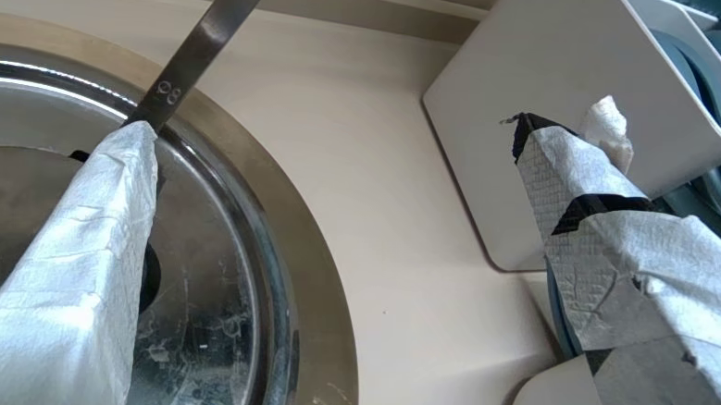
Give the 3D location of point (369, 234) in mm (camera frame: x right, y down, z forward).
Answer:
(5, 17, 333)

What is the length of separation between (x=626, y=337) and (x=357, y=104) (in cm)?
31.1

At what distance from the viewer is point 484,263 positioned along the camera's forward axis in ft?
1.228

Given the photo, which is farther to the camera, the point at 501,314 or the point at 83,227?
the point at 501,314

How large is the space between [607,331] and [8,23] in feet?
0.911

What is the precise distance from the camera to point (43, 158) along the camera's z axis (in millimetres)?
231

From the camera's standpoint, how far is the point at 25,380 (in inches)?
2.46

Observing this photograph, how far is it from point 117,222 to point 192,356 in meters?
0.161

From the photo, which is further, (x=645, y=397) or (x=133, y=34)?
(x=133, y=34)

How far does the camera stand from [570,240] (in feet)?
0.340

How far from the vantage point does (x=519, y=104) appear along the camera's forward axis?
1.165 feet

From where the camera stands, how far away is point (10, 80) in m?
0.243

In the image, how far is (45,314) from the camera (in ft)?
0.228

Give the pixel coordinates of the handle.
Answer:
(218,30)

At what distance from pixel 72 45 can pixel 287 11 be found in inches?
6.15

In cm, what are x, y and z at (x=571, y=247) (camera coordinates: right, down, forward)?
(3.5, 0.7, 10.3)

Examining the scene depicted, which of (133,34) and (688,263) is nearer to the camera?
(688,263)

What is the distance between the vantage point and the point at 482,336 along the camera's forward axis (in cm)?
34.1
